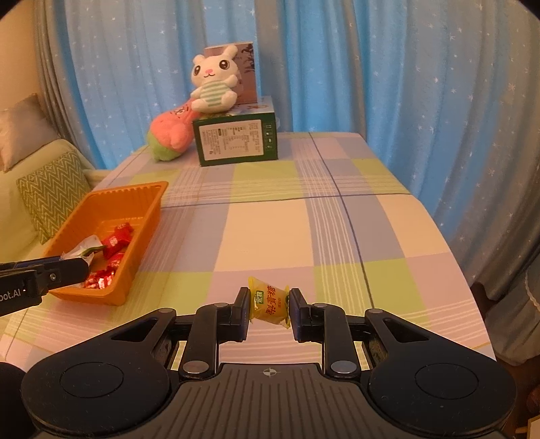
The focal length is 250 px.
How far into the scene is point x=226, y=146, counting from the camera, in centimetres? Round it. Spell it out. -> sixty centimetres
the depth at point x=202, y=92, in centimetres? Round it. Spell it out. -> fifty-five centimetres
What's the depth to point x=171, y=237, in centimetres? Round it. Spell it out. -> forty-three centimetres
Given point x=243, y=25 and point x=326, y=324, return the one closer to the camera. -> point x=326, y=324
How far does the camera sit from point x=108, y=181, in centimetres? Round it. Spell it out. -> sixty-four centimetres
